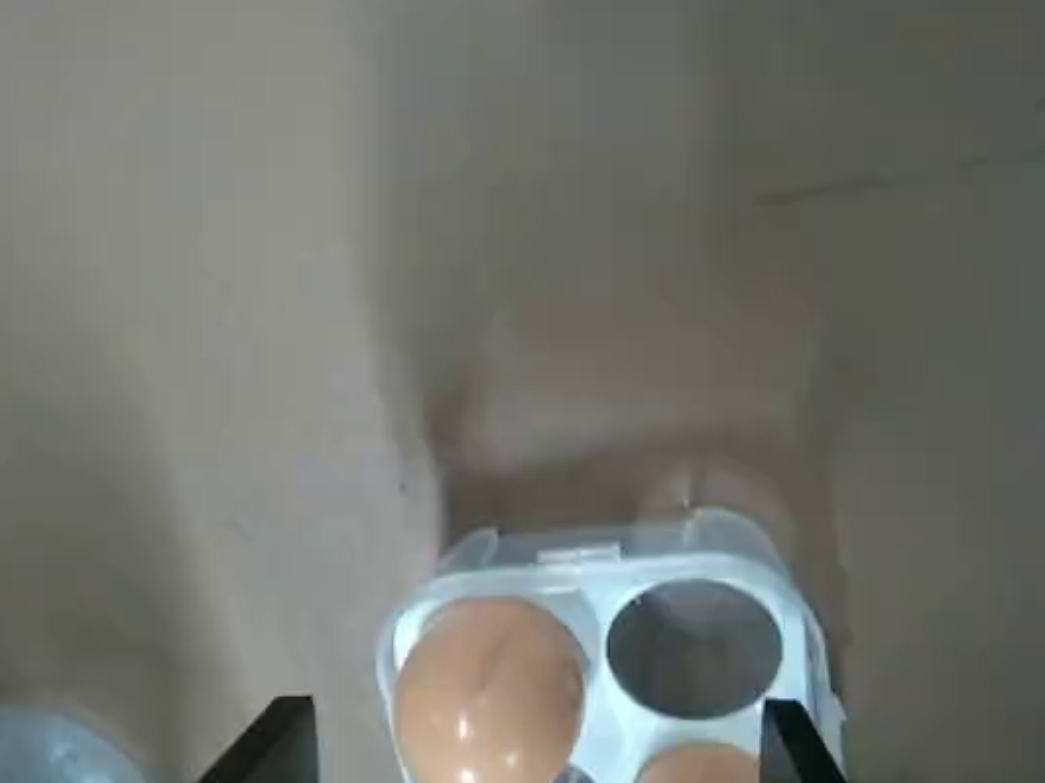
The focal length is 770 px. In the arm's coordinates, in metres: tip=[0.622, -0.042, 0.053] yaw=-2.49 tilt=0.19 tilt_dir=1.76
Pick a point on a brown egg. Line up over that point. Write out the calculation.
Brown egg: at (491, 683)
Going straight down, the gripper lands at: (548, 690)
Error right in the picture: about -0.012 m
Error up in the picture: about 0.003 m
Picture right, in the arm's axes = (cos(yaw), sin(yaw)) = (cos(-2.49), sin(-2.49)) = (-0.795, -0.606)
Picture up, in the arm's axes = (-sin(yaw), cos(yaw)) = (0.606, -0.795)
Move = error right * picture right + error up * picture up = -0.012 * (-0.795, -0.606) + 0.003 * (0.606, -0.795) = (0.011, 0.005) m
Target = tip + move = (0.622, -0.042) + (0.011, 0.005) = (0.633, -0.037) m
Distance to move = sqrt(0.011^2 + 0.005^2) = 0.012 m
Lined up before moving (within 0.02 m)? 0.012 < 0.02, so yes
